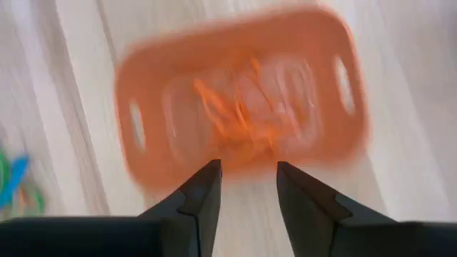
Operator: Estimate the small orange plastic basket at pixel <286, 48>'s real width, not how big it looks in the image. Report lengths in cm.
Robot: Close to 10.9 centimeters.
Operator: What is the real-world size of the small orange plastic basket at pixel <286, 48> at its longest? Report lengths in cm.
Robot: Roughly 15.5 centimeters.
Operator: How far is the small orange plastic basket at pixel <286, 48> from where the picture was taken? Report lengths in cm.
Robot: The camera is 18.1 centimeters from the small orange plastic basket at pixel <286, 48>.
